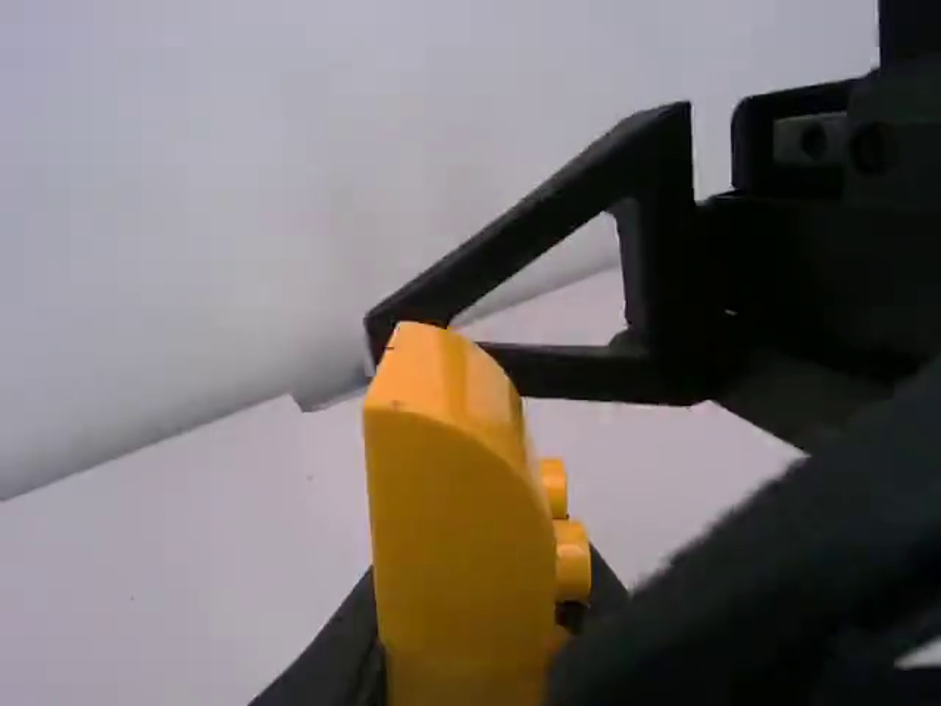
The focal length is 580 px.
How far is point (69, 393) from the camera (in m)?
0.368
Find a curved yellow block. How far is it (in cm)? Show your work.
Pixel: (459, 506)
Opposite edges: (371, 521), (549, 509)
Apparent span = √((549 − 371)² + (521 − 509)²) = 178 px
Real span ≈ 2.1 cm
Distance from the camera = focal length × real span / apparent span = 580 × 2.1 / 178 = 6.8 cm
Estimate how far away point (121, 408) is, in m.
0.394
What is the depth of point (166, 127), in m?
0.321
